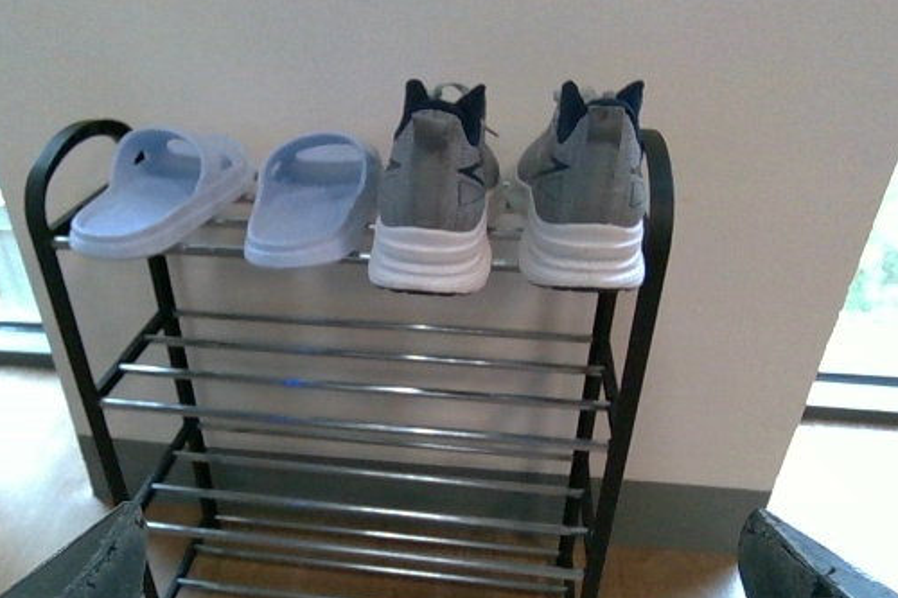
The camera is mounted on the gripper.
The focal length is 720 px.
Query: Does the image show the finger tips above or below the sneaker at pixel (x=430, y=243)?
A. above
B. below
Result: B
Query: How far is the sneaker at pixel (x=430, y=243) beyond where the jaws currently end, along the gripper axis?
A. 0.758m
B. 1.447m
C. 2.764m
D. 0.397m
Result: D
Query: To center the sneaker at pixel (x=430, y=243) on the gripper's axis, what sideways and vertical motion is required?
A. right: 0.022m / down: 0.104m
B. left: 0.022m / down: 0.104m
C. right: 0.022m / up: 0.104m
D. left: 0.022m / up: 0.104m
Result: A
